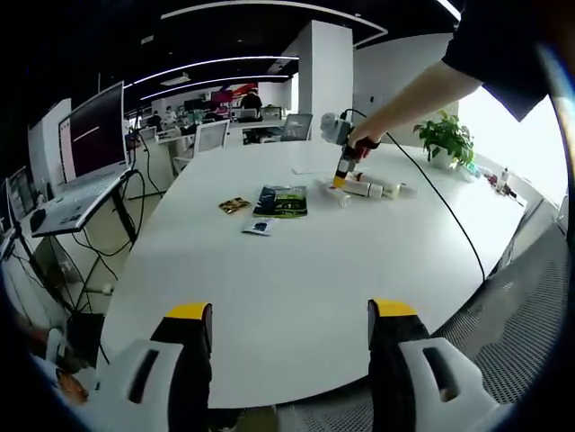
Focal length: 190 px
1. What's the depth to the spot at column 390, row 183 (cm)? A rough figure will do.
Estimated at 47 centimetres.
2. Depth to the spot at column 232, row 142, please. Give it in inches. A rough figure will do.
Roughly 87 inches from the viewpoint.
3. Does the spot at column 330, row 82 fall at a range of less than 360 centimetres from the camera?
Yes.
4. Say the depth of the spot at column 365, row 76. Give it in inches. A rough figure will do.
About 111 inches.
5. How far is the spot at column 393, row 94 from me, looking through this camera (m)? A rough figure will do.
Roughly 2.37 metres from the viewpoint.
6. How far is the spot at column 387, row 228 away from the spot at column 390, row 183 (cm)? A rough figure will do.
My estimate is 18 centimetres.
